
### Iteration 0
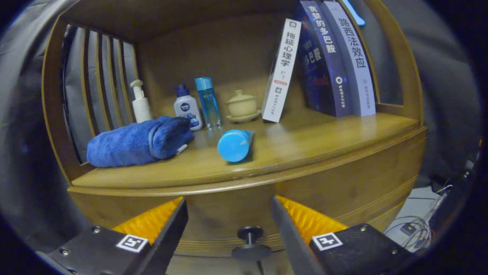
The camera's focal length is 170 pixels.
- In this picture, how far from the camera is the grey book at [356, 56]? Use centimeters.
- 20.5 cm
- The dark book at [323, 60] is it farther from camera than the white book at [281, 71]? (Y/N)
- N
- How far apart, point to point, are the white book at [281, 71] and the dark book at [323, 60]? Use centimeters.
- 8.5 cm
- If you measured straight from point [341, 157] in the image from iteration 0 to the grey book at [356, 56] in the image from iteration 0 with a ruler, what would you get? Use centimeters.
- 20.1 cm
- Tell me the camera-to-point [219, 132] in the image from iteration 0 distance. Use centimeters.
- 33.5 cm

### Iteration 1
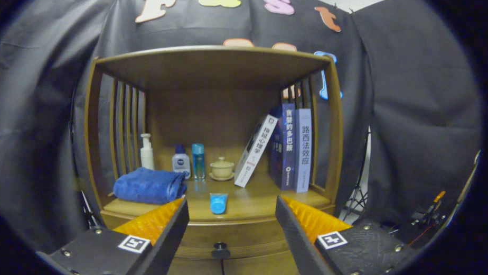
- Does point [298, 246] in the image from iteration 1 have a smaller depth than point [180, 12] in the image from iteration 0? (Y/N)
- Y
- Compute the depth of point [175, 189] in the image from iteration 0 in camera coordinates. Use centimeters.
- 14.8 cm
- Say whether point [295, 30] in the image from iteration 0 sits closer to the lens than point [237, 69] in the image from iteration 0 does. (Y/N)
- Y
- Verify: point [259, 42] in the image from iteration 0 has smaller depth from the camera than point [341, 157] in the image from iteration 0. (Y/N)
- N
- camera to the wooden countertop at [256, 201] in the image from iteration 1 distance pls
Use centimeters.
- 39.1 cm
